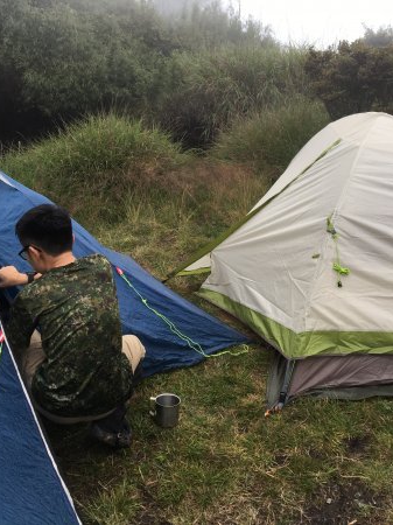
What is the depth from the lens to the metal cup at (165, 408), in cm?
272.9
